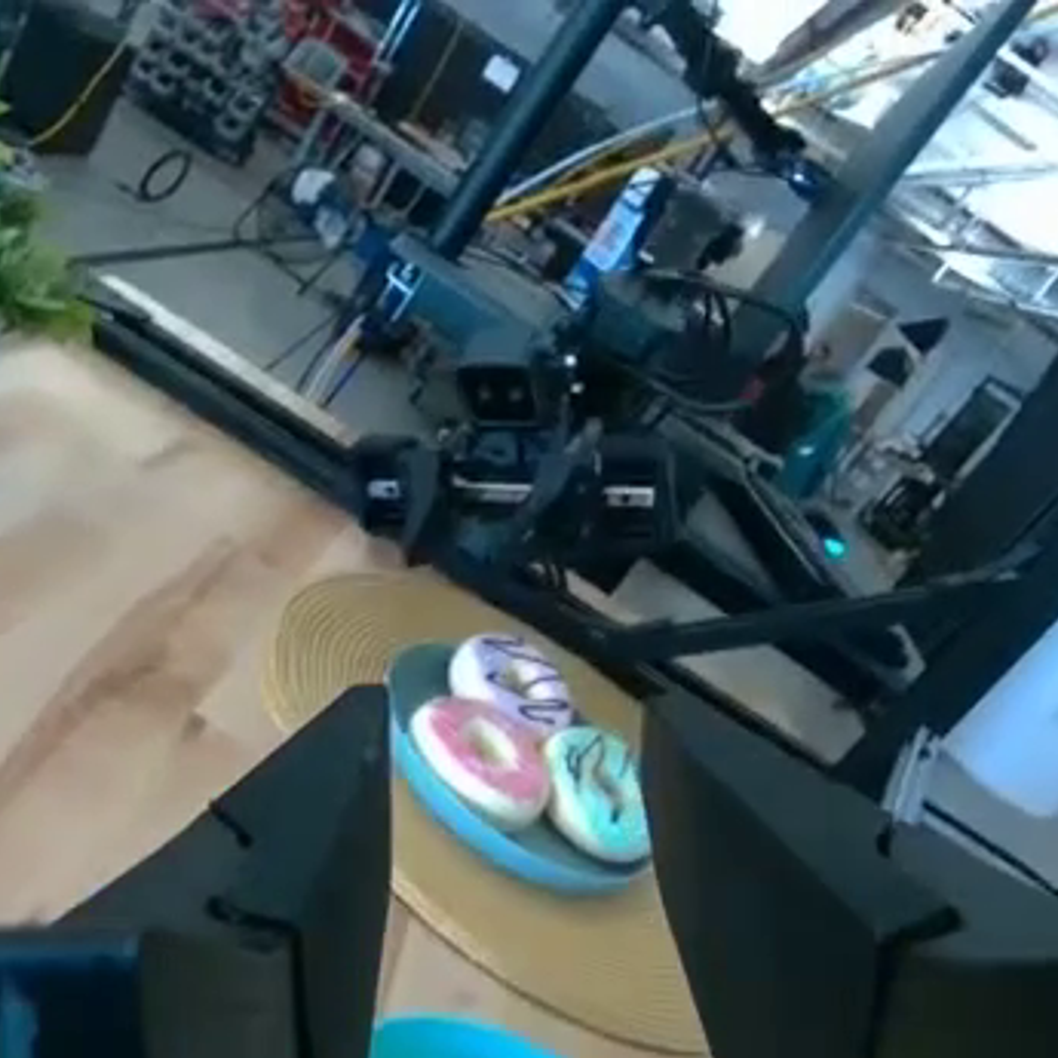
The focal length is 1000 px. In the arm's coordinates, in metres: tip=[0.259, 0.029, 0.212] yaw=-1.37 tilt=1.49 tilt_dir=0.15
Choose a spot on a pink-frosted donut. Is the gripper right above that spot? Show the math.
Pink-frosted donut: pixel (476, 746)
Spot straight below the gripper: below the picture
Offset right in the picture: about 0.125 m
Offset up in the picture: about 0.317 m
Picture right, in the arm's axes = (cos(yaw), sin(yaw)) = (cos(-1.37), sin(-1.37)) = (0.199, -0.980)
Picture up, in the arm's axes = (-sin(yaw), cos(yaw)) = (0.980, 0.199)
Move = offset right * picture right + offset up * picture up = 0.125 * (0.199, -0.980) + 0.317 * (0.980, 0.199) = (0.336, -0.059) m
Target = tip + move = (0.259, 0.029) + (0.336, -0.059) = (0.595, -0.030) m
Length of the move = sqrt(0.336^2 + (-0.059)^2) = 0.341 m
Lined up (within 0.02 m)? 0.341 >= 0.02, so no
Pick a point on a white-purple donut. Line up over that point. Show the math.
White-purple donut: pixel (504, 673)
Spot straight below the gripper: below the picture
Offset right in the picture: about 0.138 m
Offset up in the picture: about 0.384 m
Picture right, in the arm's axes = (cos(yaw), sin(yaw)) = (cos(-1.37), sin(-1.37)) = (0.199, -0.980)
Picture up, in the arm's axes = (-sin(yaw), cos(yaw)) = (0.980, 0.199)
Move = offset right * picture right + offset up * picture up = 0.138 * (0.199, -0.980) + 0.384 * (0.980, 0.199) = (0.404, -0.059) m
Target = tip + move = (0.259, 0.029) + (0.404, -0.059) = (0.663, -0.030) m
Length of the move = sqrt(0.404^2 + (-0.059)^2) = 0.408 m
Lined up before the move (within 0.02 m)? 0.408 >= 0.02, so no
